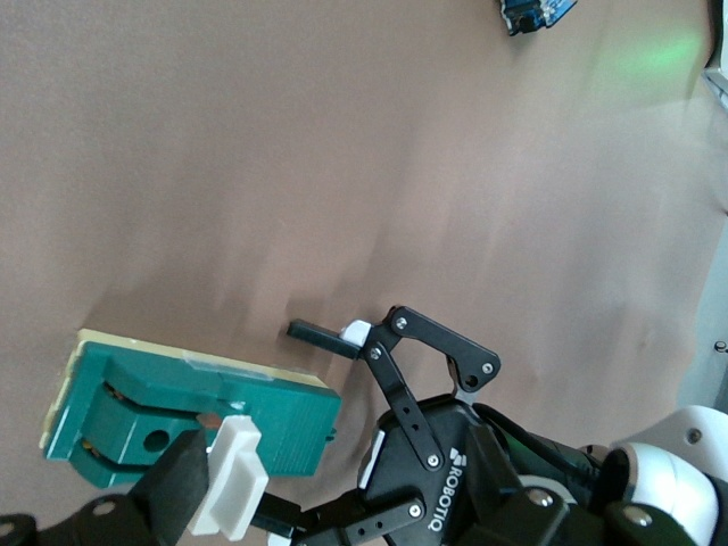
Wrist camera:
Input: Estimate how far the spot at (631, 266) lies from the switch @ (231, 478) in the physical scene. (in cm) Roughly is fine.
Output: about 44 cm
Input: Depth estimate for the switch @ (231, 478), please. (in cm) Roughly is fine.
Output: about 14 cm
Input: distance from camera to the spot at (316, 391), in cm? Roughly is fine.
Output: about 22 cm
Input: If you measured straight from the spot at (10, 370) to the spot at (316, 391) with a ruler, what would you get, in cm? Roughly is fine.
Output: about 13 cm
